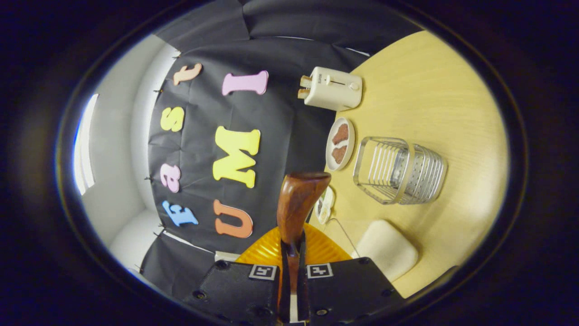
- The small condiment tray at pixel <325, 206> — depth (inches)? Number only.
= 22.2
- So how far away from us is the point at <389, 118> in this picture (inches)? Number only.
= 10.5
- what depth is the toaster at pixel <332, 88> at
Give it in inches. Number only.
= 13.5
- Length of the straight line joining the small condiment tray at pixel <325, 206> and the spoon at pixel <296, 203> (inches)? Number only.
= 20.4
- Depth of the spoon at pixel <296, 203> from the viewer (inches)? Number only.
= 3.6
- Give the 3D distance separating the point at <352, 170> and the toaster at pixel <332, 88>. Give it in inches. Number only.
= 11.4
